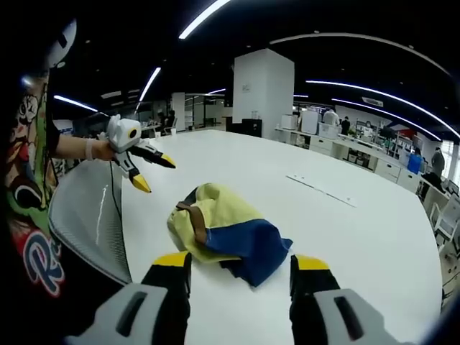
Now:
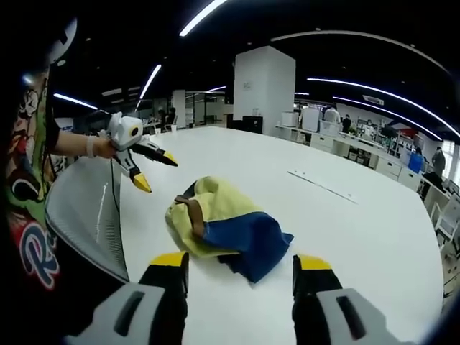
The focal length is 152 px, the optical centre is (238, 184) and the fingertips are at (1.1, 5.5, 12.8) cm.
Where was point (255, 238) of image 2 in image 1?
[255, 244]
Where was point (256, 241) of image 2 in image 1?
[256, 247]
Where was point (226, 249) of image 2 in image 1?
[228, 254]
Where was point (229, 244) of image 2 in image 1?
[231, 250]
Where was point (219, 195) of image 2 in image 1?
[220, 201]
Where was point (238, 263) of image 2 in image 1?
[239, 268]
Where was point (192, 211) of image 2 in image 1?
[194, 218]
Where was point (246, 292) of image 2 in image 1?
[247, 295]
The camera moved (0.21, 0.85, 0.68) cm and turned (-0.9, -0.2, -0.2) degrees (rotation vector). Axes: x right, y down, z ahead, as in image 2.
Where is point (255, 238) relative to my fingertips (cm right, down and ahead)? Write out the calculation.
In image 1: (255, 244)
Lens distortion: small
Corrected for the turn = (255, 244) rotated by (0.9, 0.2, 0.2) degrees = (255, 241)
Parallax in y = 241 − 238 = 3 px, too small to triangulate
Depth by eye ≈ 20.3 cm
Right of the camera ≈ 2.3 cm
Down from the camera ≈ 7.6 cm
From the fingertips = (right, down, depth) − fingertips = (2.3, 7.6, 20.3) − (1.1, 5.5, 12.8) = (1.2, 2.1, 7.5) cm
Between the fingers? no
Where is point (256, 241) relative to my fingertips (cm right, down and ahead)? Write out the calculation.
In image 1: (256, 247)
Lens distortion: small
Corrected for the turn = (256, 247) rotated by (0.9, 0.2, 0.2) degrees = (256, 244)
Parallax in y = 244 − 241 = 3 px, too small to triangulate
Depth by eye ≈ 20.1 cm
Right of the camera ≈ 2.5 cm
Down from the camera ≈ 8.0 cm
From the fingertips = (right, down, depth) − fingertips = (2.5, 8.0, 20.1) − (1.1, 5.5, 12.8) = (1.4, 2.5, 7.3) cm
Between the fingers? no
